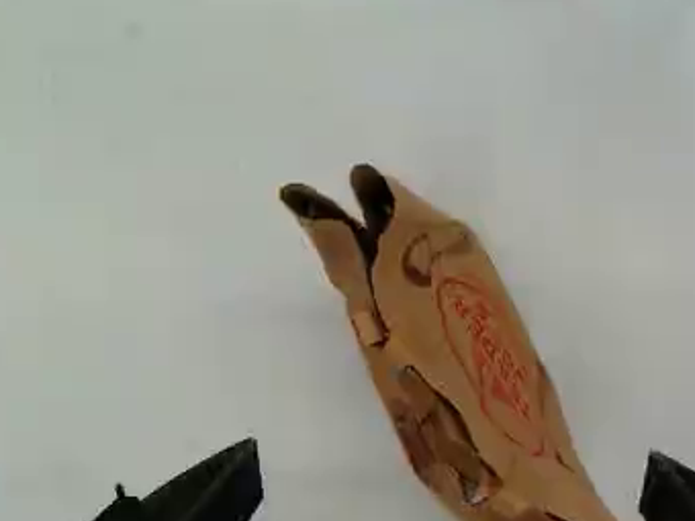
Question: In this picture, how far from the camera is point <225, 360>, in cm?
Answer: 64.8

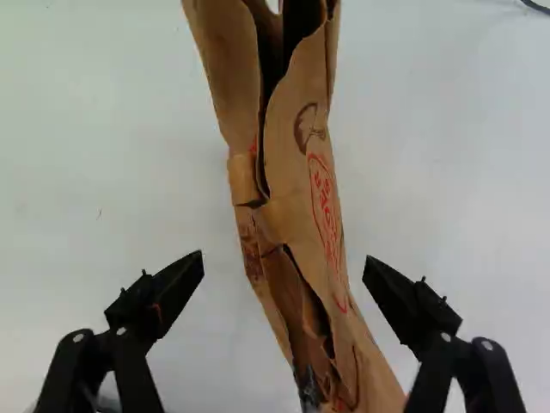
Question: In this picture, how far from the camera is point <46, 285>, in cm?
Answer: 39.3

